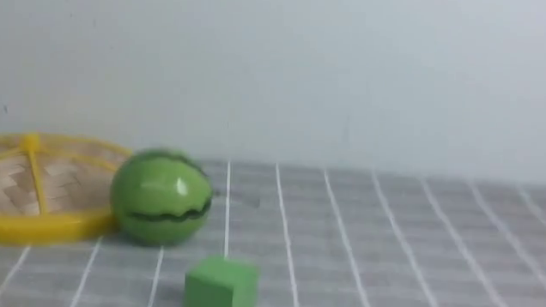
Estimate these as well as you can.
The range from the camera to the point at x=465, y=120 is 794mm.
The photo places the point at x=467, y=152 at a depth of 806mm.
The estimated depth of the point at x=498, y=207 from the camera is 749mm.
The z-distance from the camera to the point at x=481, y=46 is 768mm.
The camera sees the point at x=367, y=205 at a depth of 726mm.
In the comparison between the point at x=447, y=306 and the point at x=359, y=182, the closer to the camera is the point at x=447, y=306.
